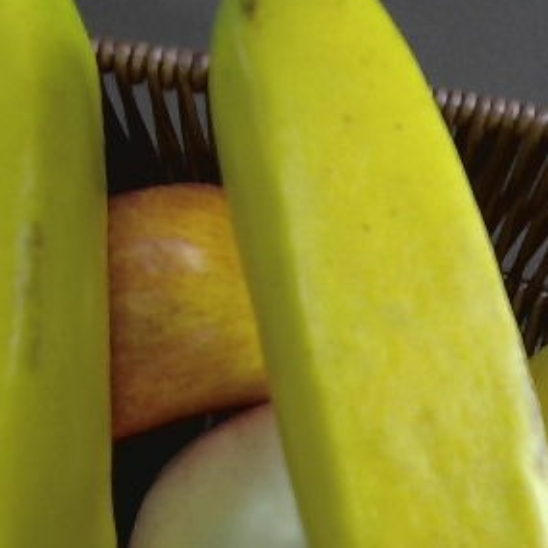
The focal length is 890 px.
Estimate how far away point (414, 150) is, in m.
0.117
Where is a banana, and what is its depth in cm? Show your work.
Location: (389, 335)
Endpoints: (277, 414), (526, 365)
Size in the image = √((526 - 277)² + (414 - 365)²) = 254 px
Real size ≈ 3.4 cm
Distance = focal length × real size / size in the image = 890 × 3.4 / 254 = 11.9 cm
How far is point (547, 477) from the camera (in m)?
0.118
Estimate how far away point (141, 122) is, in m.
0.203
